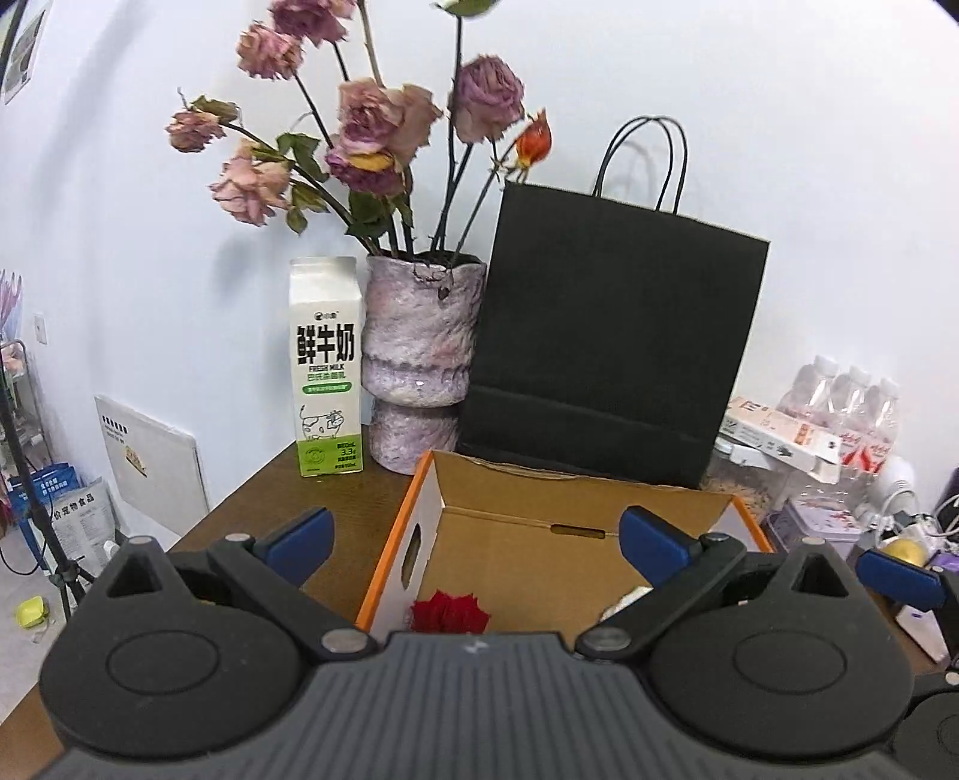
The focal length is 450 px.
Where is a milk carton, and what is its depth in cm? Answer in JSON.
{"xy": [324, 291], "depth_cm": 41.4}
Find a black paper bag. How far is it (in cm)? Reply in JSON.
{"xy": [617, 312], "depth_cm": 39.2}
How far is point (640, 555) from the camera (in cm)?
12.1
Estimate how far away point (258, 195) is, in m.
0.316
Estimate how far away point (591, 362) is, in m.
0.414
